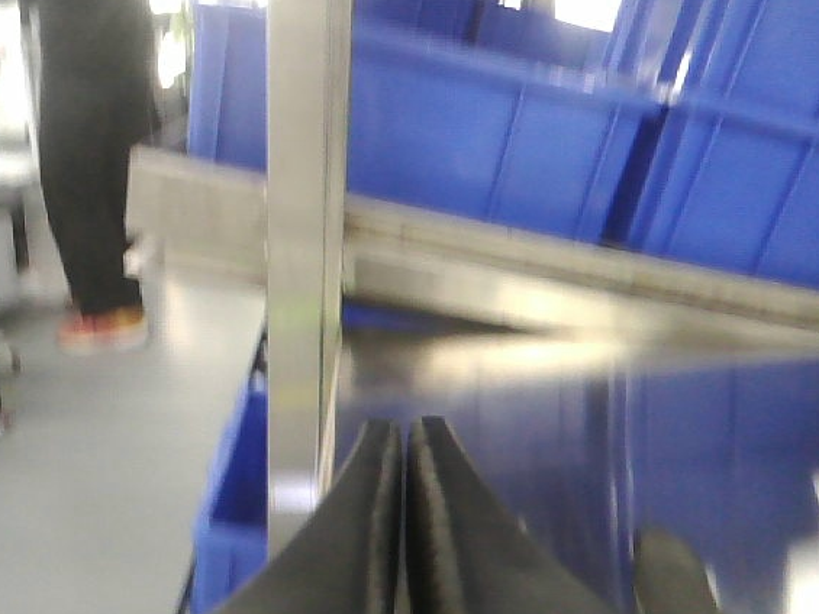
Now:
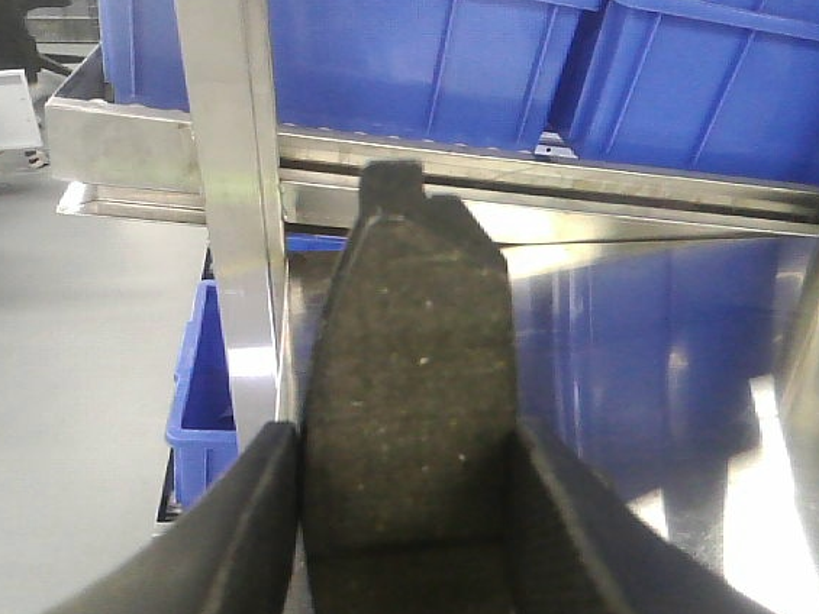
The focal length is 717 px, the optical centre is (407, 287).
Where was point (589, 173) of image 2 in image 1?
[650, 264]
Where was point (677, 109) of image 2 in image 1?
[739, 213]
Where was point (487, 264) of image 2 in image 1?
moved
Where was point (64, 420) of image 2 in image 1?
[83, 529]
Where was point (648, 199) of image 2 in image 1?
[711, 301]
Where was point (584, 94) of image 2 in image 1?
[644, 195]
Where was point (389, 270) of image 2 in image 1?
moved
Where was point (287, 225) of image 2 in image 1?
[345, 297]
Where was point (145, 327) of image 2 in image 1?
[178, 442]
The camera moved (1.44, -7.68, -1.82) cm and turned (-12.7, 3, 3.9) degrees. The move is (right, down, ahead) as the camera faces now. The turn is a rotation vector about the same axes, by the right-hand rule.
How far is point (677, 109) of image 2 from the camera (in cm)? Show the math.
Match in image 1: (739, 213)
Lens distortion: small
Without the rotation = (739, 213) rotated by (12.7, -3, -3.9) degrees = (699, 27)
Parallax in y = 27 - 109 = -82 px
Pixels from centre = 27 - 287 = -260 px
Depth = (focal length * move down - pixels from centre * move ahead) / parallax = (717 * (-7.68) - (-260) * (-1.82)) / (-82) = (-5506.56 - 473.2) / (-82) = -5979.76 / (-82) = 72.9 cm
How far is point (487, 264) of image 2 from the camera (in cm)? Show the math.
Match in image 1: it moved, so can't triangulate
Depth: about 11.0 cm
